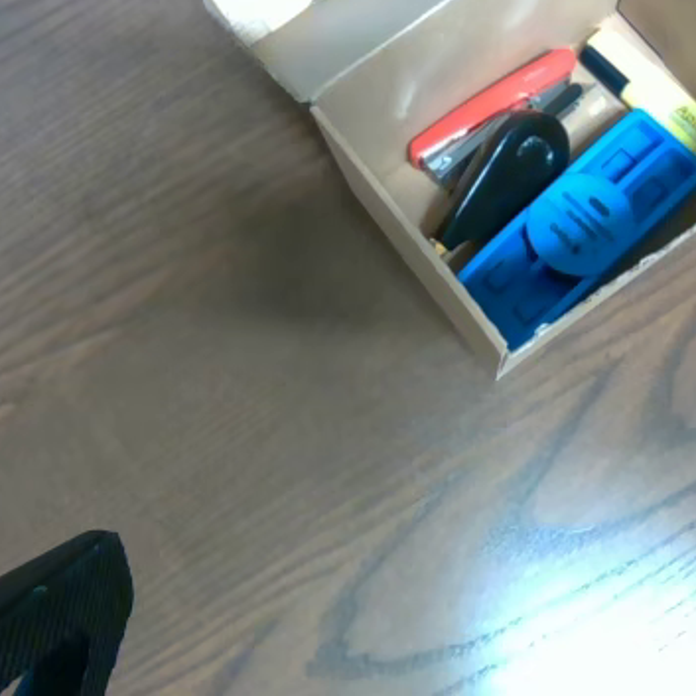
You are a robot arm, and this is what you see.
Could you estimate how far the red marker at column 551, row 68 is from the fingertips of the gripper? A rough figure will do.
32 centimetres
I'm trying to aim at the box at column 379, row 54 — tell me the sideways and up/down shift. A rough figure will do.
2 centimetres left, 6 centimetres up
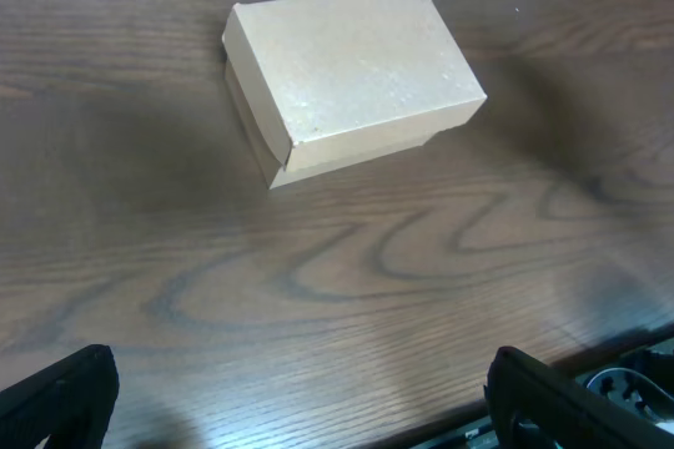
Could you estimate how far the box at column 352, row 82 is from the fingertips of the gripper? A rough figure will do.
28 centimetres
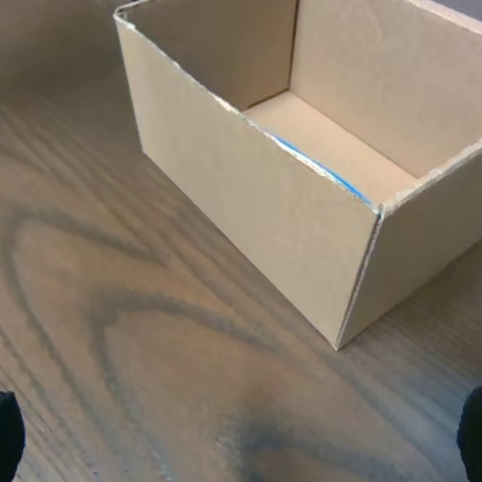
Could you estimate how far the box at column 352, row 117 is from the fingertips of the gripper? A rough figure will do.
28 centimetres
